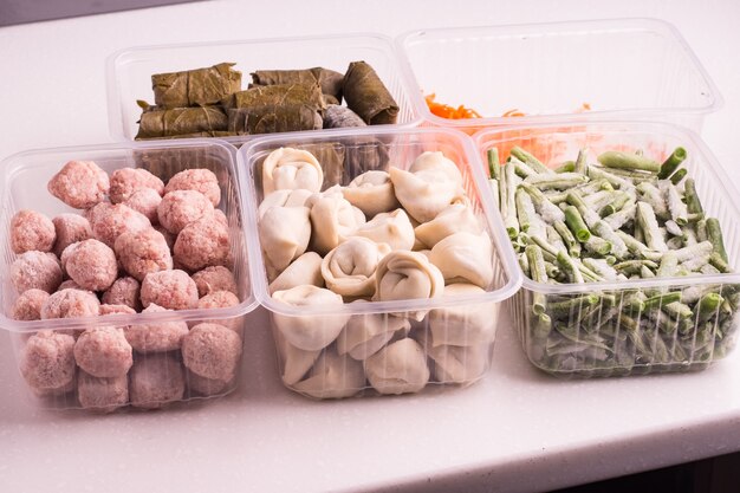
Query: Is the dumpling located at (x=309, y=323)'s width under 2 cm? Reply YES or NO.
Result: NO
Query: What does the plastic container located at (x=560, y=73) measure lengthwise (centimeters)?
Result: 20
Query: Length of the straight line joining the frozen meatball located at (x=156, y=333) and the dumpling located at (x=309, y=323) (centimeters)?
Result: 7
Query: Teleop here, how wide is the frozen meatball located at (x=156, y=333) so I can set the jaws (centimeters)?
Result: 3
